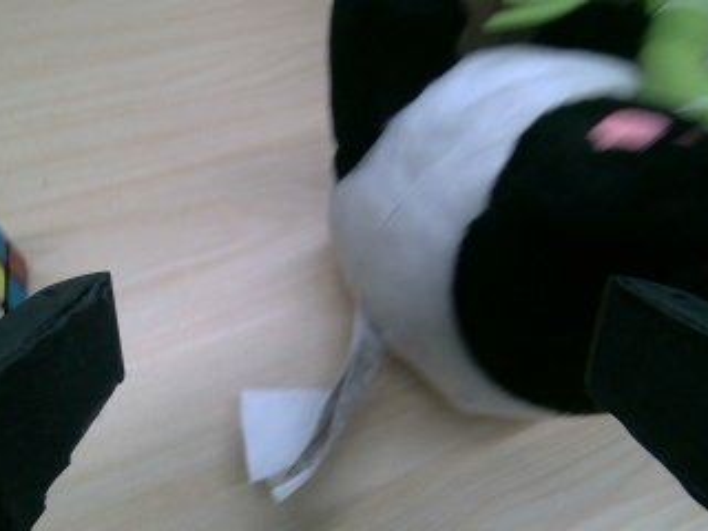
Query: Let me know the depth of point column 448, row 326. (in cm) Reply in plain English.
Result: From the viewpoint of this photo, point column 448, row 326 is 14cm away.
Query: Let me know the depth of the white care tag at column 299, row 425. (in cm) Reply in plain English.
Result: From the viewpoint of this photo, the white care tag at column 299, row 425 is 18cm away.
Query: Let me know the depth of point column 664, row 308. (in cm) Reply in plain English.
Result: From the viewpoint of this photo, point column 664, row 308 is 7cm away.
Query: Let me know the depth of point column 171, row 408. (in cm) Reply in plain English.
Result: From the viewpoint of this photo, point column 171, row 408 is 18cm away.
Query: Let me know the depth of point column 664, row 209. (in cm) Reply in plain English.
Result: From the viewpoint of this photo, point column 664, row 209 is 10cm away.
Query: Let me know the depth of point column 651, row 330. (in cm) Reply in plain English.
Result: From the viewpoint of this photo, point column 651, row 330 is 8cm away.
